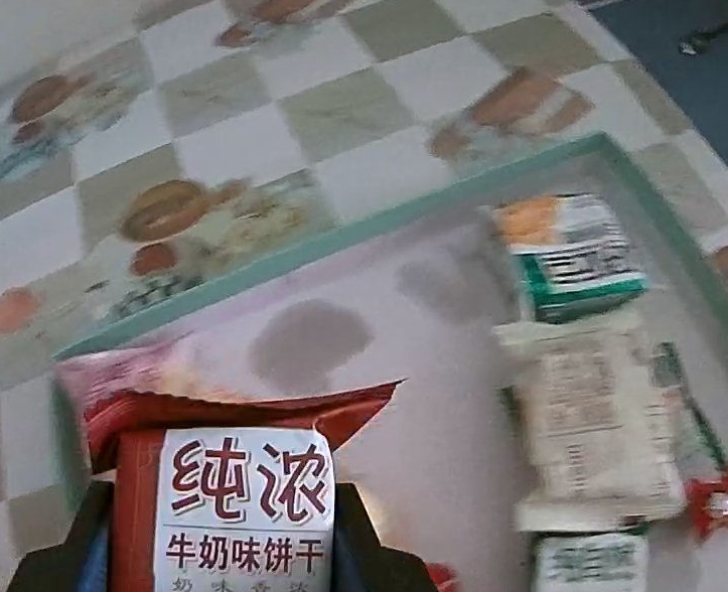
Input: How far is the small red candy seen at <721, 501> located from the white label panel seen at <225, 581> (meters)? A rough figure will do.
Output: I'd say 0.21 meters.
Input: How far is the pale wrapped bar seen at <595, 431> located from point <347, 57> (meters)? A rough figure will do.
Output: I'd say 0.27 meters.
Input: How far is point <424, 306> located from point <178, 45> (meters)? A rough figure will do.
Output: I'd say 0.27 meters.
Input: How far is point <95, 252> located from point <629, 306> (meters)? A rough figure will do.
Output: I'd say 0.28 meters.
